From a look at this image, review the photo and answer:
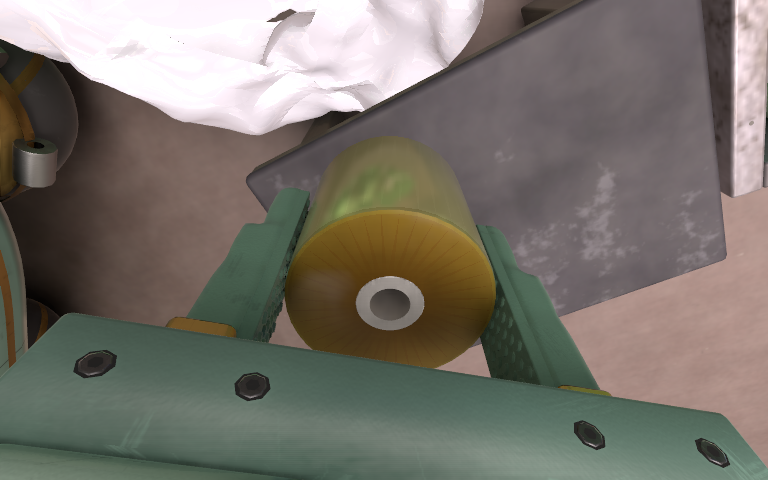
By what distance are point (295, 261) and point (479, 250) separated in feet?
0.159

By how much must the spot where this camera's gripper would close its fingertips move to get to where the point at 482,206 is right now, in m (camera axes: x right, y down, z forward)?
(0.065, -0.019, 0.126)

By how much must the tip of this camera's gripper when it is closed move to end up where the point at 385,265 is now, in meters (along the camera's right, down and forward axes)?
(-0.002, 0.010, -0.043)

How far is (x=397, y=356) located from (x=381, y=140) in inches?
3.00

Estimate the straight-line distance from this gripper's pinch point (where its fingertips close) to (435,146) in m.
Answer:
0.123

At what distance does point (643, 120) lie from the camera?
249mm

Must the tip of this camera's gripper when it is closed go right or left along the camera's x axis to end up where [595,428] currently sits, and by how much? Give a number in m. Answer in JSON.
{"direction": "right", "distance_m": 0.031}

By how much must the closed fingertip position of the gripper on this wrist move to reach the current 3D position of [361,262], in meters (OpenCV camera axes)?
(-0.008, 0.009, -0.043)

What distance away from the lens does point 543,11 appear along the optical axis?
328mm

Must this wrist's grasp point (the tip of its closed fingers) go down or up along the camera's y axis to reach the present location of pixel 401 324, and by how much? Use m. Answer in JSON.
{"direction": "down", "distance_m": 0.028}

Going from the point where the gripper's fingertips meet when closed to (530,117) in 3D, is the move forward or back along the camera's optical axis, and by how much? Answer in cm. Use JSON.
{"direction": "forward", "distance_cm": 9.6}

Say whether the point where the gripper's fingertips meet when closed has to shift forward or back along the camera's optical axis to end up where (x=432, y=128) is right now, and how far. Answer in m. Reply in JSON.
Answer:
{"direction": "forward", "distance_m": 0.100}

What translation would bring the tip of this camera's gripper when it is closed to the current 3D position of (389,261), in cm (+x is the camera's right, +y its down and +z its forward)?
(0.0, 0.9, -4.4)

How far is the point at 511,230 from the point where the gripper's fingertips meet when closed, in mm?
161

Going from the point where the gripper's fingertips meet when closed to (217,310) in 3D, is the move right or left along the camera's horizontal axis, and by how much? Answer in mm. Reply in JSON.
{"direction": "left", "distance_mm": 36}

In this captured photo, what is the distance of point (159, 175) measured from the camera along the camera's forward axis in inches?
18.58

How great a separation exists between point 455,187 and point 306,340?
0.068 meters

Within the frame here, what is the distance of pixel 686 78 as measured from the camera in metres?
0.237

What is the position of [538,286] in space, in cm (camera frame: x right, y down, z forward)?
(4.5, 1.4, 12.0)

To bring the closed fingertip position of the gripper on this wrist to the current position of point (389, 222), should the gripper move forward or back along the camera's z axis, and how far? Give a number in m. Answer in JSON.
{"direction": "back", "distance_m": 0.050}
